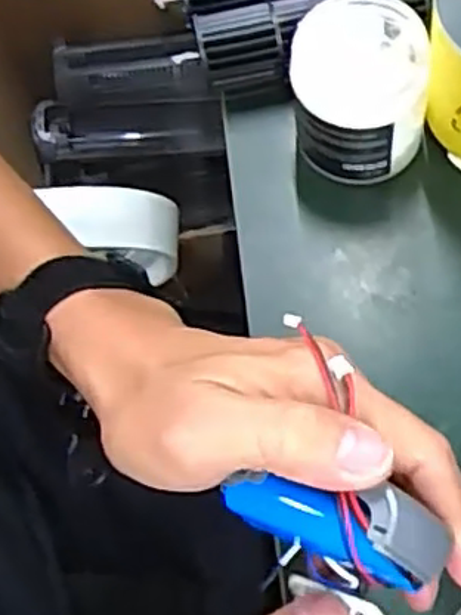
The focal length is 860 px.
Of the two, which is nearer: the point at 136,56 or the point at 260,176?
the point at 260,176

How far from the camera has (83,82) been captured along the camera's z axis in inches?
45.09

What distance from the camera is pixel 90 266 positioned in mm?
366

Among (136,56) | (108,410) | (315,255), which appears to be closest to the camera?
(108,410)

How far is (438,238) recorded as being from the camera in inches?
18.97

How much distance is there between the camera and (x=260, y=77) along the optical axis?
514 millimetres

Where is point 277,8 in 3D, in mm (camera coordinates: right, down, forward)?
(28, -176, 502)

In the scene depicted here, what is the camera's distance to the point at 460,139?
47.0 centimetres

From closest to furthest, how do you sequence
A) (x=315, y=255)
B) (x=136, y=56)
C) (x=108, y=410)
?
(x=108, y=410), (x=315, y=255), (x=136, y=56)

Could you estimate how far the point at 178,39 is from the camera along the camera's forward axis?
4.017ft

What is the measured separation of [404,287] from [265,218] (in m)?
0.093

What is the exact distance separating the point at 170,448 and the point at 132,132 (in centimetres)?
91.0

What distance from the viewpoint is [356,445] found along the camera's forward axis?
10.16 inches

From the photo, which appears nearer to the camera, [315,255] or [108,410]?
[108,410]

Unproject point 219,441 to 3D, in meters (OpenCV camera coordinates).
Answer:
(-0.003, 0.041, 0.266)

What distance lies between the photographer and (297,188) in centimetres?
50.6

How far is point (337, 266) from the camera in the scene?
1.579 feet

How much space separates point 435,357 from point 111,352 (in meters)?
0.206

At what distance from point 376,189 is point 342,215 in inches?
0.97

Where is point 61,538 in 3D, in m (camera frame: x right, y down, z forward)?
(-0.096, 0.132, 0.507)

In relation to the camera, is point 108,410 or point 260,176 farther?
point 260,176

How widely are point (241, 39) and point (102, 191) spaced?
0.164 m

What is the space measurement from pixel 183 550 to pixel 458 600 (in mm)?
171
